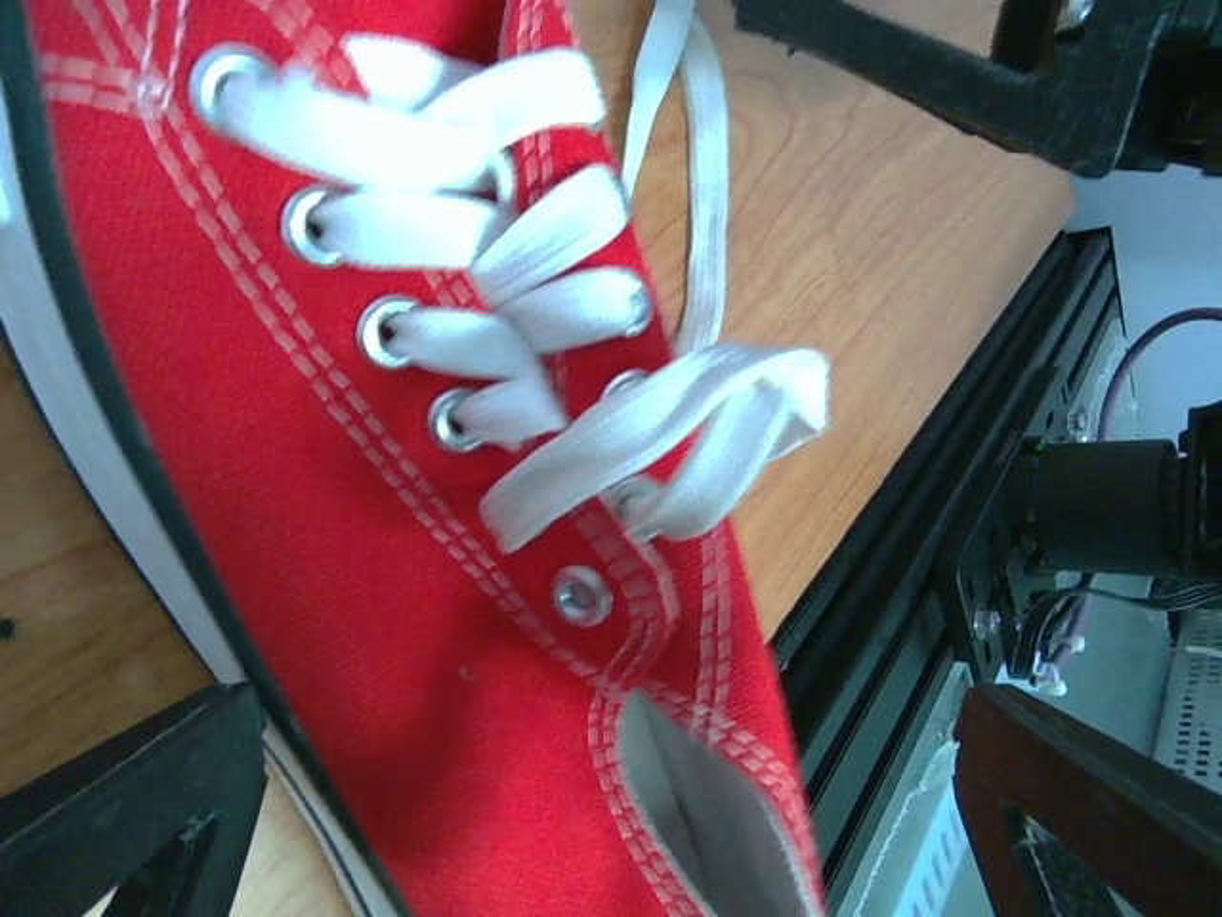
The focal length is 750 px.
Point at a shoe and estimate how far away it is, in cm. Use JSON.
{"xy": [337, 335], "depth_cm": 9.7}
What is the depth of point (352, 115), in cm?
8.9
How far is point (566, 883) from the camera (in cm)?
12.3
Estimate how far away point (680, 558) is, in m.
0.110
